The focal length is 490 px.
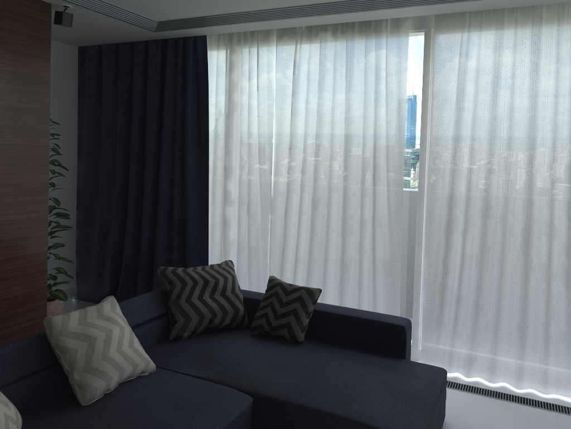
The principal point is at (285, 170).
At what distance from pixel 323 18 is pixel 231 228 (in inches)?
76.4

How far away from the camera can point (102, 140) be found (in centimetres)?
485

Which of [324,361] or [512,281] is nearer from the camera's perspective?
[324,361]

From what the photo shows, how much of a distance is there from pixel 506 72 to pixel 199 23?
2.32 m

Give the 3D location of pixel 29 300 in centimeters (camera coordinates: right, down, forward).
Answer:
(-179, 91, 344)

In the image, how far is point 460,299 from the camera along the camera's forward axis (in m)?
3.47

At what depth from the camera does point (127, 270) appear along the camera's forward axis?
474cm

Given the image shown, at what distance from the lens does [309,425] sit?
7.95 feet

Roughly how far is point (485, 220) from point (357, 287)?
110 cm

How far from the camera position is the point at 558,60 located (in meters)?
3.18

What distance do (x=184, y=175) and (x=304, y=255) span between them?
135 centimetres

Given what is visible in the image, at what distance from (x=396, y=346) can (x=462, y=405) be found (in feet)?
1.84

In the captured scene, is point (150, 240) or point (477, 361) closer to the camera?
point (477, 361)

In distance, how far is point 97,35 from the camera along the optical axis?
4.45 m

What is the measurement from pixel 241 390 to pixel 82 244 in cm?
309

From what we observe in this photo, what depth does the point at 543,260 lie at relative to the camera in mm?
3268

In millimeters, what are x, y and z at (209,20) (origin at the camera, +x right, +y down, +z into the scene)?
(-586, -1154, 3793)

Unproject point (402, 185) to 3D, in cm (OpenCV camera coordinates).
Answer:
(88, 11, 369)

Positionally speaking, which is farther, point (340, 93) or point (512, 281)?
point (340, 93)

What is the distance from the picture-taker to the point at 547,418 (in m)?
2.97

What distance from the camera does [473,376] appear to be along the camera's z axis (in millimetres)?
3453

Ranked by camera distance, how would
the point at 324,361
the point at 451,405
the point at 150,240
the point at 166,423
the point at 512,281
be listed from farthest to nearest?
the point at 150,240 > the point at 512,281 > the point at 451,405 > the point at 324,361 > the point at 166,423

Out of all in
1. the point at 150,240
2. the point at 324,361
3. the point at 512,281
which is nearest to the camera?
the point at 324,361
